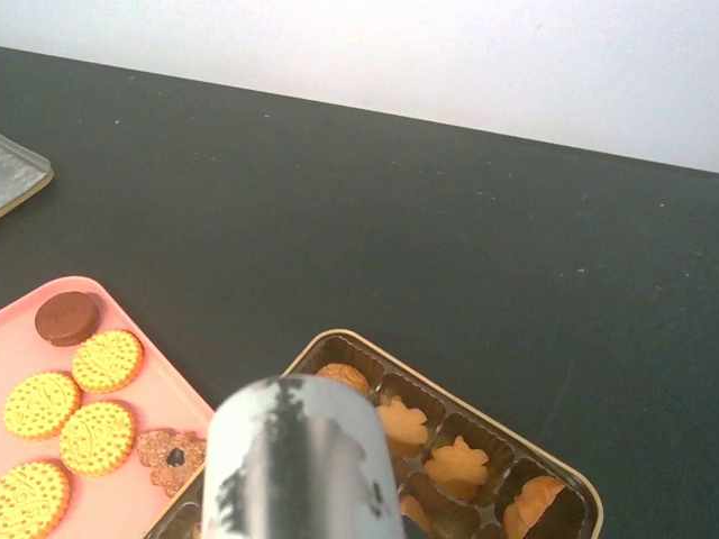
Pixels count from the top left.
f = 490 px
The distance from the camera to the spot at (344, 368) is 32 centimeters.
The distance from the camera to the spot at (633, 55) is 49 centimeters.
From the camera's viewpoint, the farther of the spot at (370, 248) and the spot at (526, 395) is the spot at (370, 248).
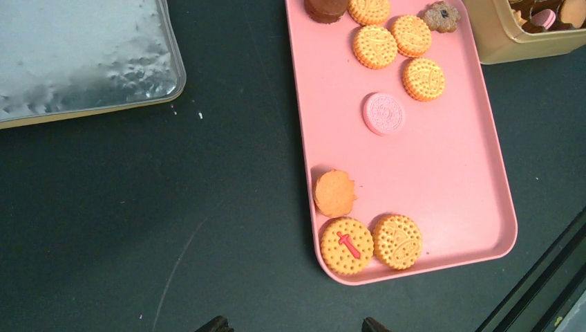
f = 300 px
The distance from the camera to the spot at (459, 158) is 32 centimeters.
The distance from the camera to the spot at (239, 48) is 28 centimeters.
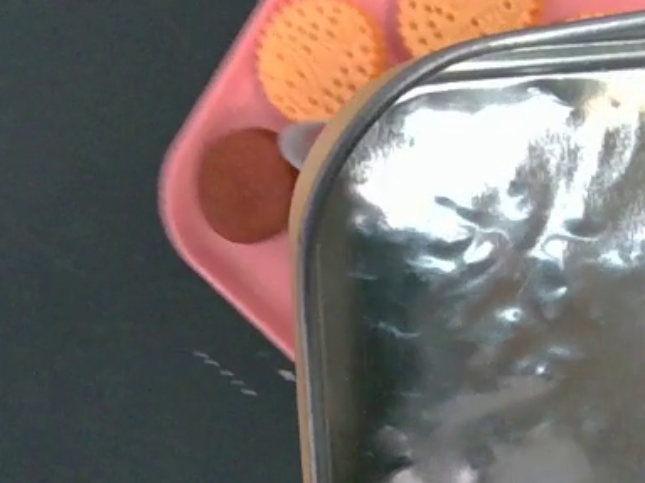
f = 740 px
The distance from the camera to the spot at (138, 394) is 33 centimeters.
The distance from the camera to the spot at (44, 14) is 33 centimeters.
